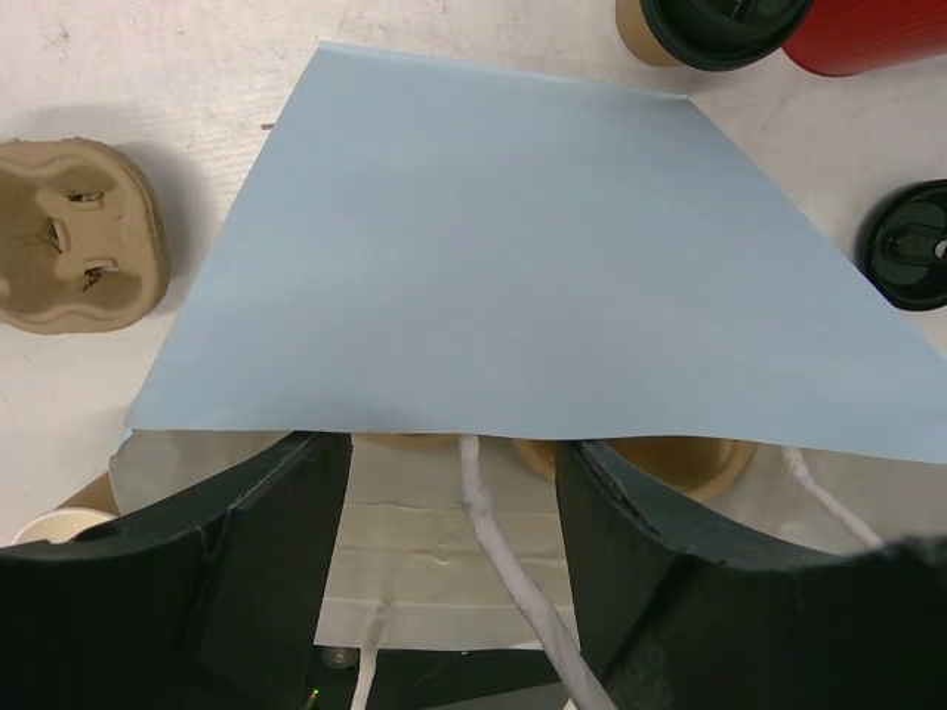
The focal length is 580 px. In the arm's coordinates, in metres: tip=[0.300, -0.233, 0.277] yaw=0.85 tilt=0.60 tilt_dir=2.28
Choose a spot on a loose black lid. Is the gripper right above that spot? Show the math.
Loose black lid: at (910, 244)
Spot straight below the gripper: (431, 277)
Error right in the image: about 0.336 m
Error up in the image: about 0.024 m
Image right, in the arm's axes = (cos(yaw), sin(yaw)) = (cos(0.85), sin(0.85)) = (0.660, 0.751)
Image up, in the arm's axes = (-sin(yaw), cos(yaw)) = (-0.751, 0.660)
Move = error right * image right + error up * image up = 0.336 * (0.660, 0.751) + 0.024 * (-0.751, 0.660) = (0.204, 0.268) m
Target = tip + move = (0.300, -0.233) + (0.204, 0.268) = (0.504, 0.035) m
Distance to move = sqrt(0.204^2 + 0.268^2) = 0.337 m
Lined up (within 0.02 m)? 0.337 >= 0.02, so no
